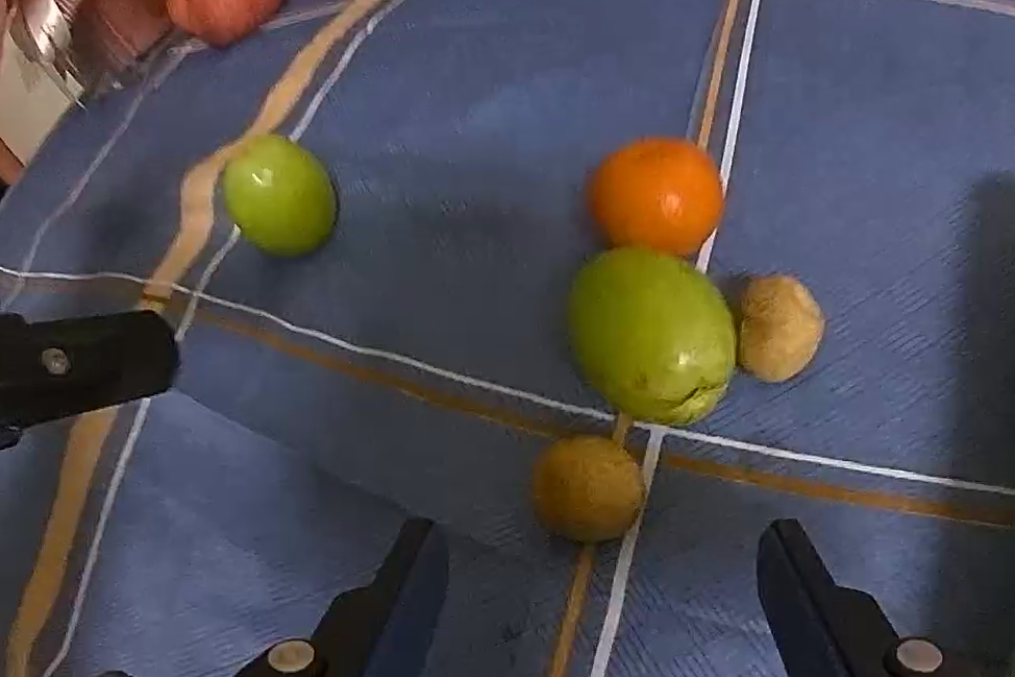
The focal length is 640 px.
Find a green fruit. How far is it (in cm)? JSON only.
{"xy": [649, 325], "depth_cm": 14.3}
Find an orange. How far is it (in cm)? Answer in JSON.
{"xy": [654, 194], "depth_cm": 16.7}
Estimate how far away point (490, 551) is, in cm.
15.7
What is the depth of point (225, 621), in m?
0.160
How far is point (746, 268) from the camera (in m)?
0.179
